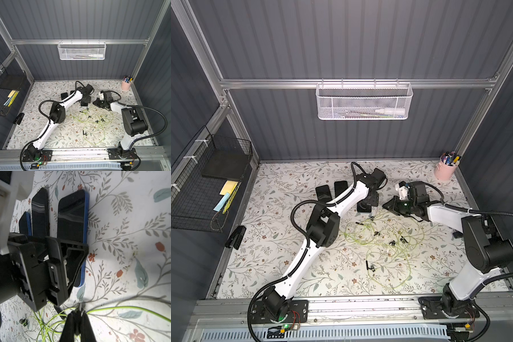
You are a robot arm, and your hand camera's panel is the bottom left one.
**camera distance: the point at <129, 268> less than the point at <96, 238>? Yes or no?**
Yes.

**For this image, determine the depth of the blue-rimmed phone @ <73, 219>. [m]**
0.186 m.

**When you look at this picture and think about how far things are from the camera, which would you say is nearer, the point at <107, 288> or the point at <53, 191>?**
The point at <107, 288>.

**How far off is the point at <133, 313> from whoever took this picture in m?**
0.127 m.

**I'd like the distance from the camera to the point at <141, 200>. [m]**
0.124 m.

